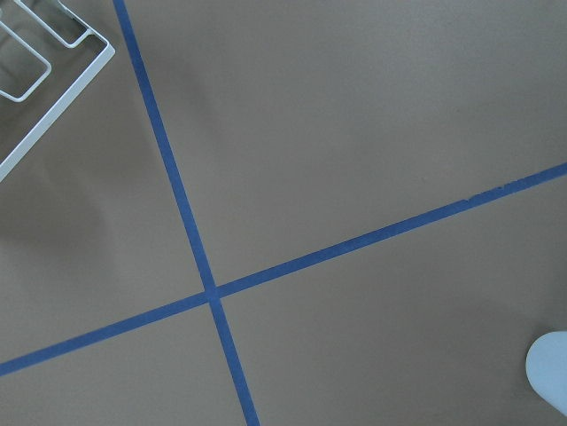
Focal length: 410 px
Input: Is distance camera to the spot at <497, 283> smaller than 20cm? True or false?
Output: False.
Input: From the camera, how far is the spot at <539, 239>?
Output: 35.5cm or so.
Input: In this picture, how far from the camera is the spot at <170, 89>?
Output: It's roughly 37.3cm from the lens.
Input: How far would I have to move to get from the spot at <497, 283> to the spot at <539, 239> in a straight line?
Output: It's about 5.4cm.
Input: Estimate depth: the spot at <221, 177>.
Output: Maybe 36.3cm.
